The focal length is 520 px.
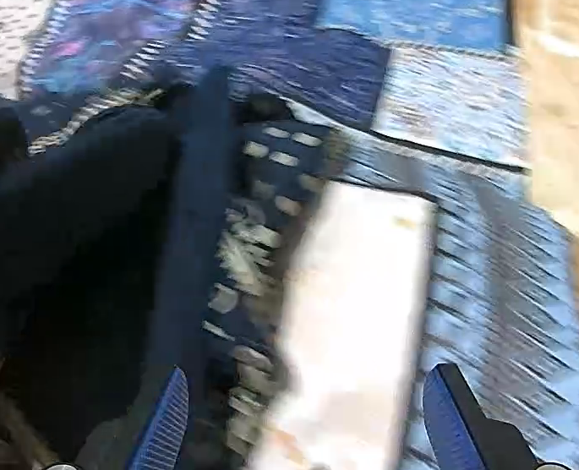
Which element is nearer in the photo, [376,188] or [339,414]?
[339,414]

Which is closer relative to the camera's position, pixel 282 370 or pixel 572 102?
pixel 282 370

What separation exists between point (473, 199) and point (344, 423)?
148 mm

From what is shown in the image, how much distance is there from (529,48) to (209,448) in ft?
1.546

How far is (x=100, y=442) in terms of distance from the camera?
0.272 feet

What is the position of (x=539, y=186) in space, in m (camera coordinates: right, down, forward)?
(0.190, -0.038, 0.364)

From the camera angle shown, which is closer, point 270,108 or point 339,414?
point 339,414

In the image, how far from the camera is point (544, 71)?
44.2cm

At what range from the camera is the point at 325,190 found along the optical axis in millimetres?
258

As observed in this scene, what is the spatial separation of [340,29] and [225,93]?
264mm

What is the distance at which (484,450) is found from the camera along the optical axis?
3.11 inches

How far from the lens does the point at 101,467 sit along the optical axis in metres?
0.076

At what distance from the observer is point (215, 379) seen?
0.198m

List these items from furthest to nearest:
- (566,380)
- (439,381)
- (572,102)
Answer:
(572,102)
(566,380)
(439,381)

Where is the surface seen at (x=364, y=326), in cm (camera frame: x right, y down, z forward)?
(3.1, 3.8, 21.4)

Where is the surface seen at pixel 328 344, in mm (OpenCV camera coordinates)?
(16, 45, 213)

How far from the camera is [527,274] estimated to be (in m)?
0.229

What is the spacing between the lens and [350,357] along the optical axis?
0.208m

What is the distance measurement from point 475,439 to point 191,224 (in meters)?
0.161

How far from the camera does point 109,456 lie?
79 mm

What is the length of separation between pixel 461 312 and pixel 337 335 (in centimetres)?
5.4

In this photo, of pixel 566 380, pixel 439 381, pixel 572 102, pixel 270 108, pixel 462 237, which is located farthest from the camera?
pixel 572 102

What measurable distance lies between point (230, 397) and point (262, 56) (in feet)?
1.118
